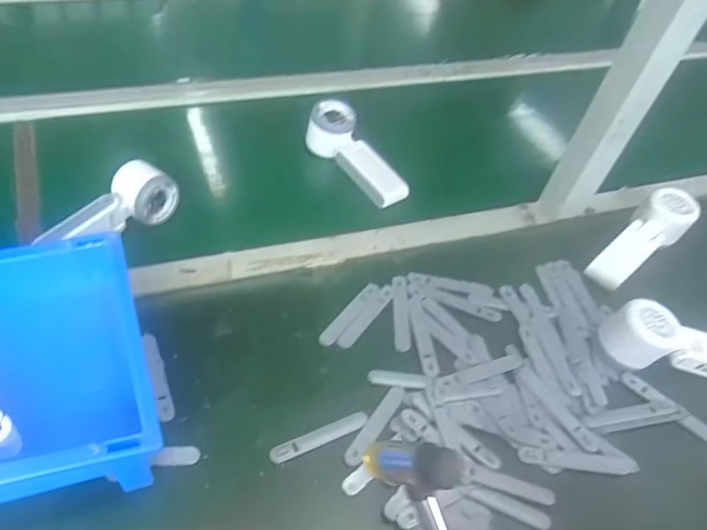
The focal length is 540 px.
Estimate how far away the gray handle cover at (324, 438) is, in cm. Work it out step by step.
Edge pixels: (269, 458), (367, 416)
True size ≈ 9.4 cm
Size in the image = √((367 - 269)² + (458 - 416)²) = 107 px
Depth = focal length × true size / size in the image = 540 × 9.4 / 107 = 47.4 cm
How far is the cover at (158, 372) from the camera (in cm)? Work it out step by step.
Edge pixels: (149, 333), (169, 421)
True size ≈ 8.2 cm
Size in the image = √((169 - 149)² + (421 - 333)²) = 90 px
Depth = focal length × true size / size in the image = 540 × 8.2 / 90 = 49.2 cm
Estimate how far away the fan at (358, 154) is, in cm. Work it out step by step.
Edge pixels: (313, 105), (388, 207)
True size ≈ 16.3 cm
Size in the image = √((388 - 313)² + (207 - 105)²) = 127 px
Depth = focal length × true size / size in the image = 540 × 16.3 / 127 = 69.3 cm
